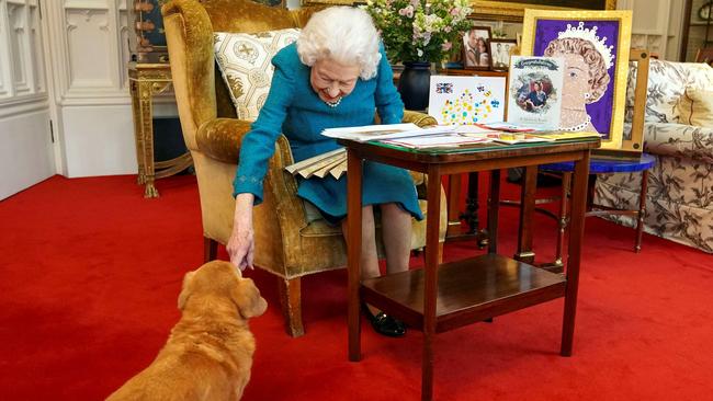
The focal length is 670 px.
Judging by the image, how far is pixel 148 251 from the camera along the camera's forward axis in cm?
310

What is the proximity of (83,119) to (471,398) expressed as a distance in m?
3.80

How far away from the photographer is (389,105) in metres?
2.34

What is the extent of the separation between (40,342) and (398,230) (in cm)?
120

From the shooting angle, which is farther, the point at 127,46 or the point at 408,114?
the point at 127,46

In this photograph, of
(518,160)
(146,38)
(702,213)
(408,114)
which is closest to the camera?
(518,160)

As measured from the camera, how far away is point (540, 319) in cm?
238

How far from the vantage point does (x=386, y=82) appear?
2.31 metres

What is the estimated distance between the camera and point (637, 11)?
6988 mm

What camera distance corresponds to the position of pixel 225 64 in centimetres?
263

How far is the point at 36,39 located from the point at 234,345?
3853mm

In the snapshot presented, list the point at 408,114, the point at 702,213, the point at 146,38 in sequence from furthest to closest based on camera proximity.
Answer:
the point at 146,38, the point at 702,213, the point at 408,114

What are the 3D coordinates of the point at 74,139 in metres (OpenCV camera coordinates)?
(-1.98, -0.43, 4.71)

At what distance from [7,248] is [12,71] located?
1511mm

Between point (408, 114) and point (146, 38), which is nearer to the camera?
point (408, 114)

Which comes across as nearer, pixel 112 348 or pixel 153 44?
pixel 112 348

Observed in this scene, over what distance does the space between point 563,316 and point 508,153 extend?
79 cm

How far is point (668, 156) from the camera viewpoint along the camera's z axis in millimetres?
3471

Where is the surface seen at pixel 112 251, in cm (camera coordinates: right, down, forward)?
(-113, 24, 310)

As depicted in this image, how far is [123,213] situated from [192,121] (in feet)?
5.07

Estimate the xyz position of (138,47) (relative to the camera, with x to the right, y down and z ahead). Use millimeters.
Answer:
(-1392, -979, 4285)

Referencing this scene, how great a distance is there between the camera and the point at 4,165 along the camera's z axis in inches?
159

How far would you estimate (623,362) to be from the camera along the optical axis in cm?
206
